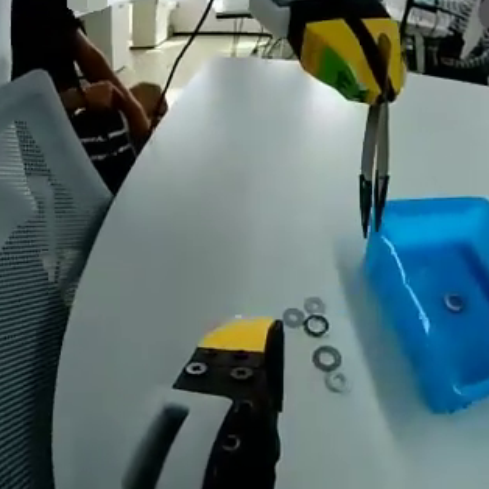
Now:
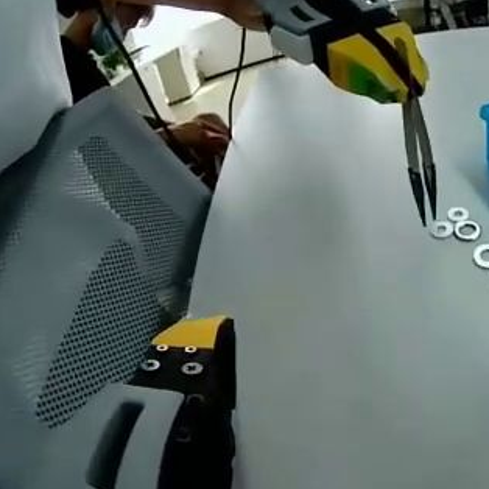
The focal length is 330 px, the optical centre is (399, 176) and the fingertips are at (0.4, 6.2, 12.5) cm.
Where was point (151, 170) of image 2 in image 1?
[62, 161]
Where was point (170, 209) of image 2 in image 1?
[72, 202]
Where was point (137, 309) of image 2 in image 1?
[38, 303]
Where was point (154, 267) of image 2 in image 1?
[51, 259]
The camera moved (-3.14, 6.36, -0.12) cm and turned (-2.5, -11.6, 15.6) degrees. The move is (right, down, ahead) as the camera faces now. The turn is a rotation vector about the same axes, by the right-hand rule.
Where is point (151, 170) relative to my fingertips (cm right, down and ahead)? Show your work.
In image 1: (62, 161)
Lens distortion: too large to triangulate
Depth ≈ 23.8 cm
Right of the camera ≈ -22.5 cm
Down from the camera ≈ -0.5 cm
Offset = (right, down, depth) − fingertips = (-22.5, -0.5, 23.8) − (0.4, 6.2, 12.5) = (-22.9, -6.7, 11.3) cm
Between the fingers? no
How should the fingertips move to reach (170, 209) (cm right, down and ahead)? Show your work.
In image 1: (72, 202)
Lens distortion: too large to triangulate
Depth ≈ 24.7 cm
Right of the camera ≈ -20.8 cm
Down from the camera ≈ 3.0 cm
Offset = (right, down, depth) − fingertips = (-20.8, 3.0, 24.7) − (0.4, 6.2, 12.5) = (-21.2, -3.2, 12.2) cm
Between the fingers? no
